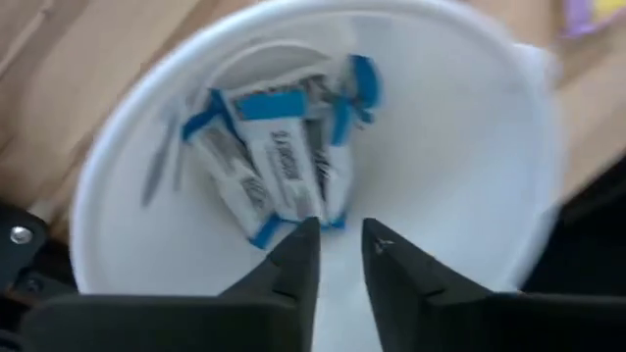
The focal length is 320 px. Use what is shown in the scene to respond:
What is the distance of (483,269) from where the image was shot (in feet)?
0.420

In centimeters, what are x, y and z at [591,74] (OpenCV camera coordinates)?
(20.6, -7.5, 23.2)

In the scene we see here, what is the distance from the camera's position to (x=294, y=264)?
7.1 centimetres

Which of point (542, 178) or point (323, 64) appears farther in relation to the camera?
point (323, 64)

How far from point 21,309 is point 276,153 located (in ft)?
0.553

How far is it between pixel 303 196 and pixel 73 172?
0.128m

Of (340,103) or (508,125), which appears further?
(340,103)

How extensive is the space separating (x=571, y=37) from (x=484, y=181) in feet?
0.552

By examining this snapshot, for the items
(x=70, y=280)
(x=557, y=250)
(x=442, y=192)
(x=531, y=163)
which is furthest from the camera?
(x=557, y=250)

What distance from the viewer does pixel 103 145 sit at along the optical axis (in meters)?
0.065

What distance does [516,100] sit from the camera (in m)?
0.095

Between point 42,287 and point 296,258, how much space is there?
18.2 cm

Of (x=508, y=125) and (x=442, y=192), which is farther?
(x=442, y=192)

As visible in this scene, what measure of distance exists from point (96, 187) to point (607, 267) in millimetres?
423

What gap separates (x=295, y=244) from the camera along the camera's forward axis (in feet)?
0.266

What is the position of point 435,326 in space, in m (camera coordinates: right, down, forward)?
(0.023, 0.028, 0.059)

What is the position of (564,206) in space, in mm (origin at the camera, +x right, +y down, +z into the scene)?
(232, 28, 288)

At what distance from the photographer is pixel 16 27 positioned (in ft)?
0.471

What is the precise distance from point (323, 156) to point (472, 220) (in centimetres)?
7.7

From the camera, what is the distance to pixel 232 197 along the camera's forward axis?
0.176 m

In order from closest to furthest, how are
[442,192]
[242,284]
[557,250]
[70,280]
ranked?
[242,284] < [442,192] < [70,280] < [557,250]

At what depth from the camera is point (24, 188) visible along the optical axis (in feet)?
0.566

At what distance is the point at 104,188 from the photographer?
73 millimetres
